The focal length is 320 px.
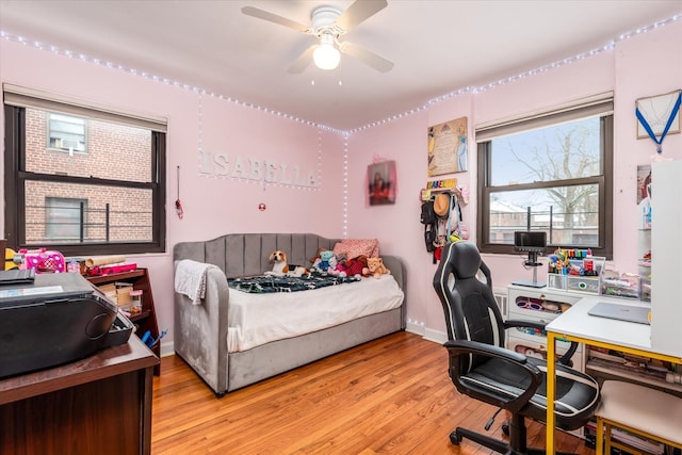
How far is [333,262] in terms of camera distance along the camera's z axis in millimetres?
3689

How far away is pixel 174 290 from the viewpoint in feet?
9.80

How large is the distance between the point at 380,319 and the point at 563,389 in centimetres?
199

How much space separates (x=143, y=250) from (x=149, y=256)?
0.25 ft

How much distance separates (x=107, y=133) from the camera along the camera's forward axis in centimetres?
281

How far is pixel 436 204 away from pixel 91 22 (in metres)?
3.06

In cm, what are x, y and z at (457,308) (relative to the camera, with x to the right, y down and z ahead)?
(57, 39, 157)

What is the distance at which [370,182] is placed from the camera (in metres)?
4.12

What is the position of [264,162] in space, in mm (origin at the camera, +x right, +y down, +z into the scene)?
(-860, -734, 3664)

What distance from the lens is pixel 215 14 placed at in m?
2.04

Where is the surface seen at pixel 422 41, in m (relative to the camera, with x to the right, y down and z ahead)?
(0.58, -1.33, 2.32)

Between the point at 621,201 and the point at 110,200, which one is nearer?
the point at 621,201

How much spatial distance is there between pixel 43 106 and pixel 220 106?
137cm

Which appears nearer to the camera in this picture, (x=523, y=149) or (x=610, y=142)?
(x=610, y=142)

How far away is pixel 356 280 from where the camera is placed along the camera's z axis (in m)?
3.27

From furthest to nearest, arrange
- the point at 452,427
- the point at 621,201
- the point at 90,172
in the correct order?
the point at 90,172
the point at 621,201
the point at 452,427

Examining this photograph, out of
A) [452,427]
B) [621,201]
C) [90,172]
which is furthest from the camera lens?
[90,172]

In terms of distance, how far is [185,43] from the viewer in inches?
92.7

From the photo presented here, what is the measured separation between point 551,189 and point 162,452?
3.32 meters

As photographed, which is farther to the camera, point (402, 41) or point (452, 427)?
point (402, 41)

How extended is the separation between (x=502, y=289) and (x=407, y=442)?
5.57 feet

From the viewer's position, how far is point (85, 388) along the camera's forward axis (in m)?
0.78

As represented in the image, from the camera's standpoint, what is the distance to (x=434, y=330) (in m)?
3.39
